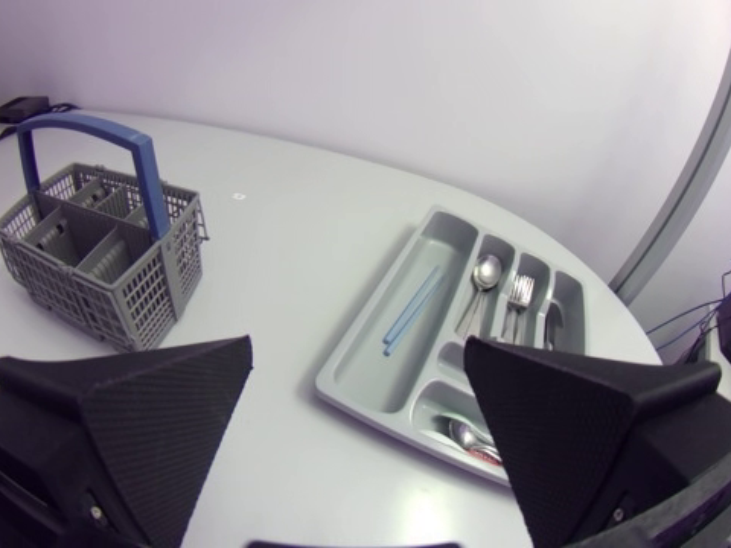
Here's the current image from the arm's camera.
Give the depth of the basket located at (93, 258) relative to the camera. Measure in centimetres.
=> 23.7
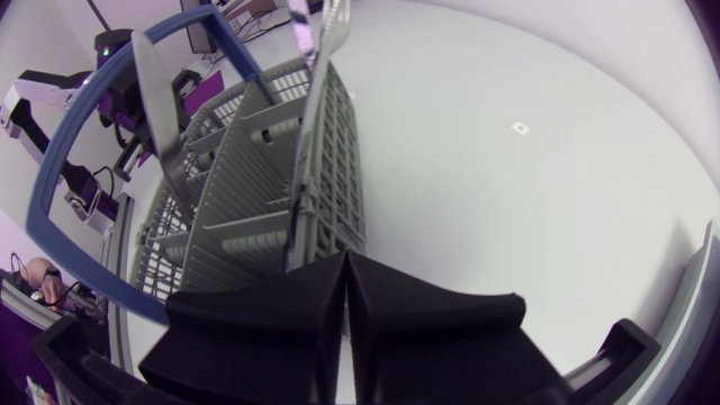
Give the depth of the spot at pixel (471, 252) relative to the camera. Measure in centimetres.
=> 18.4
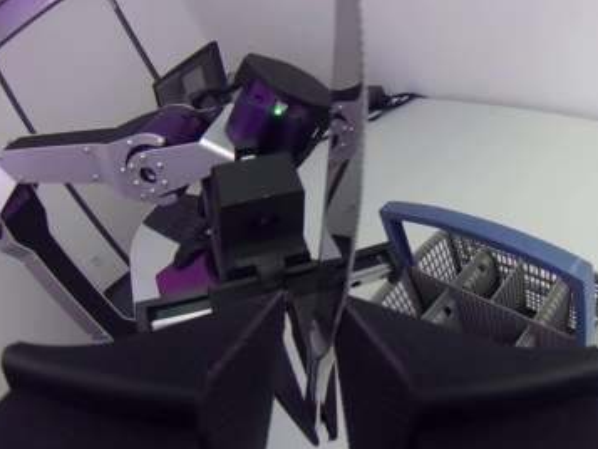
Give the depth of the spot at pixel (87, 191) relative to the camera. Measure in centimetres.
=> 256.6
